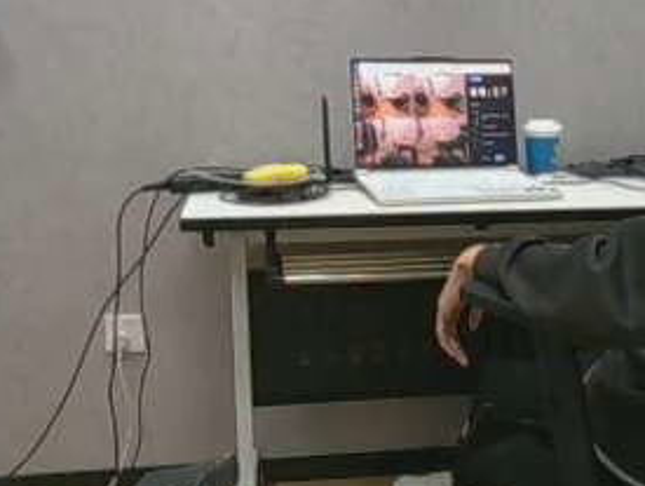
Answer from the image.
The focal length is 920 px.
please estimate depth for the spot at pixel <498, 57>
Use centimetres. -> The camera is 204.7 cm from the spot at pixel <498, 57>.
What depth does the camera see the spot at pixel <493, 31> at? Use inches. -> 80.2 in, roughly.
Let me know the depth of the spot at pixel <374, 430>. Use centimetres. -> 219.9 cm from the camera.
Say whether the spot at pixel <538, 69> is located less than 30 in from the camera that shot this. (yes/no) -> no
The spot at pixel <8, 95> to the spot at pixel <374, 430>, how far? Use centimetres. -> 110.7 cm or so.
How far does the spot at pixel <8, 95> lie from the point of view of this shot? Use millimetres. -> Approximately 1999 mm.
